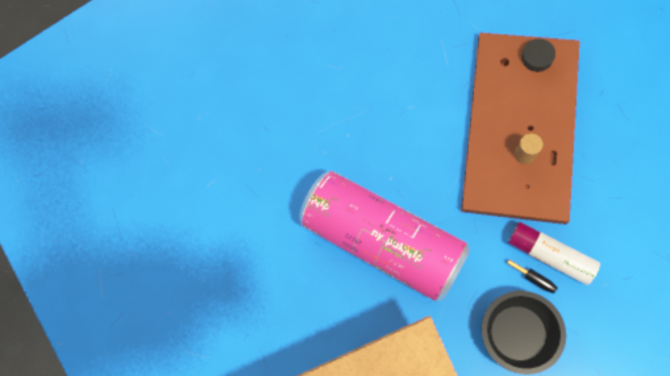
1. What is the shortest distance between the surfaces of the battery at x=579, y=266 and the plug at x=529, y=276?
0.9 cm.
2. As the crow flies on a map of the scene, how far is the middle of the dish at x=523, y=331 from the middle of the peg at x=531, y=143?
14.9 cm.
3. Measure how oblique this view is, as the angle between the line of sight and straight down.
16°.
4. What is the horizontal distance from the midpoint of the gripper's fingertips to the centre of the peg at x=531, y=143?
24.0 cm.
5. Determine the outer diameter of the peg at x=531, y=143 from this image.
1.8 cm.
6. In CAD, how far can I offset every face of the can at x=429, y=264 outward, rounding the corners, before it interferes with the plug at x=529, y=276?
3.5 cm.
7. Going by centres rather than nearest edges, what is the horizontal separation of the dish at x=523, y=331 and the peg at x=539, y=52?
24.0 cm.
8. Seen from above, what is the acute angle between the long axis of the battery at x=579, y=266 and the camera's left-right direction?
30°.
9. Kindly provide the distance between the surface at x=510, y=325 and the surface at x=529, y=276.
4.3 cm.
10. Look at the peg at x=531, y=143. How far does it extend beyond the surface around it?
2.8 cm.
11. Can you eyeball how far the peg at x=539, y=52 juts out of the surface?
1.0 cm.
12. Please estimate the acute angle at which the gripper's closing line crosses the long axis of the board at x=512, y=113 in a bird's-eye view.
81°.
